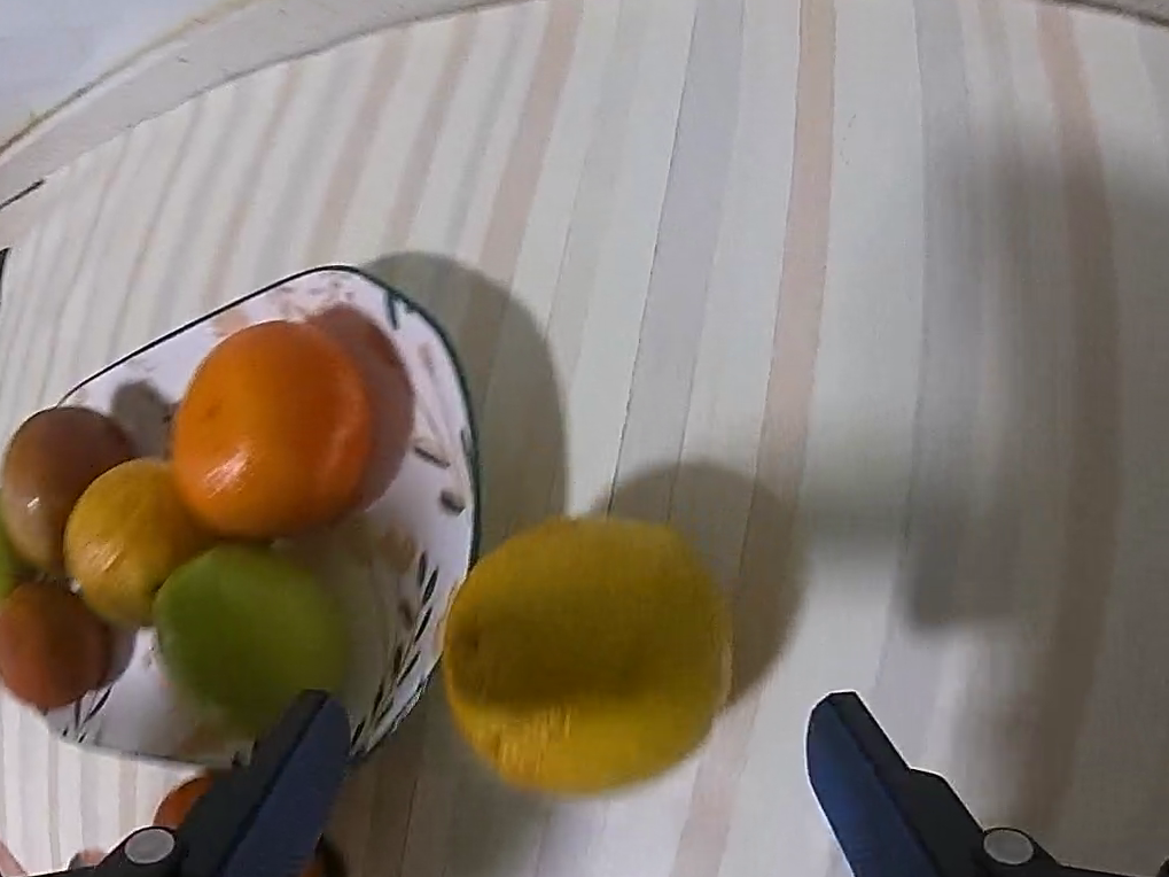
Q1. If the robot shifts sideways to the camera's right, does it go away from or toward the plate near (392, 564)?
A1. away from

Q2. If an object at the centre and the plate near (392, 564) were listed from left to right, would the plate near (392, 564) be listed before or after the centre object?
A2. before

